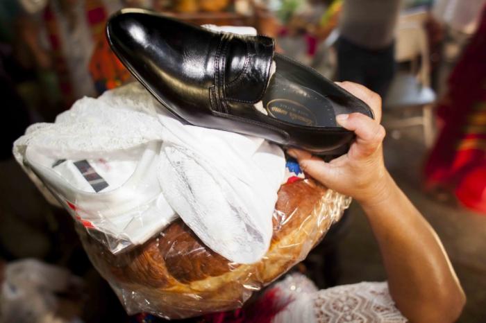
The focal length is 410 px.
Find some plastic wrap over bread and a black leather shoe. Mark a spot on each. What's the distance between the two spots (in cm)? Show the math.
Plastic wrap over bread: at (207, 272), depth ≈ 42.6 cm
Black leather shoe: at (231, 82), depth ≈ 42.8 cm
Gap across the image ≈ 20.0 cm
Depth gap = 42.8 - 42.6 = 0.2 cm
Total distance = √(gap across the image² + depth gap²) = √(20.0² + 0.2²) = 20.0 cm
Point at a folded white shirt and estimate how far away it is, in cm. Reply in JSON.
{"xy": [155, 175], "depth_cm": 44.6}
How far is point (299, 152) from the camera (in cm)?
48.5
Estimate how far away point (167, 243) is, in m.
0.441
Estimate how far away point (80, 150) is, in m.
0.453
